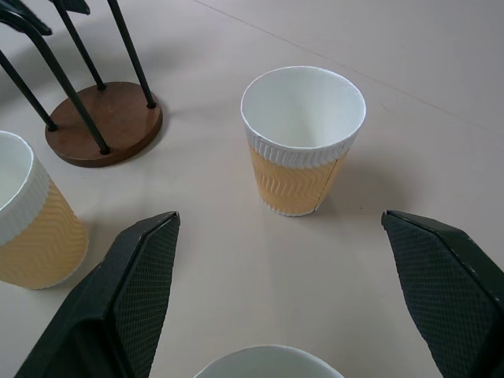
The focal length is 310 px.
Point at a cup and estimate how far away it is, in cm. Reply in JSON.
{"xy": [303, 113], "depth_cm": 21.6}
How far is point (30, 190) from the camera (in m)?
0.159
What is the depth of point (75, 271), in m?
0.209
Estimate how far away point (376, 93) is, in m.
0.302
